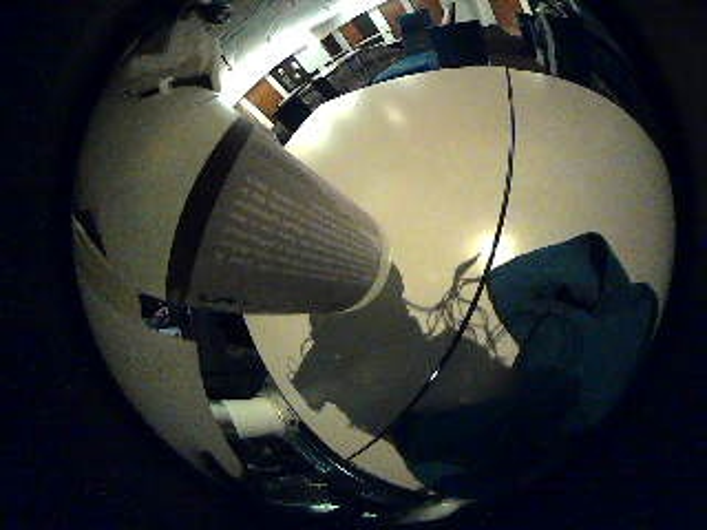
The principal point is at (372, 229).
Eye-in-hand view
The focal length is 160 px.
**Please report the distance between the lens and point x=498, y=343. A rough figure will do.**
0.10m

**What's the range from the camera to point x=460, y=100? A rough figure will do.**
0.26m

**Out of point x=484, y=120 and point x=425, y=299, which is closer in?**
point x=425, y=299

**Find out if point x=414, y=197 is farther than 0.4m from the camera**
no

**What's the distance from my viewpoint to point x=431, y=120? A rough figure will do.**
0.27m

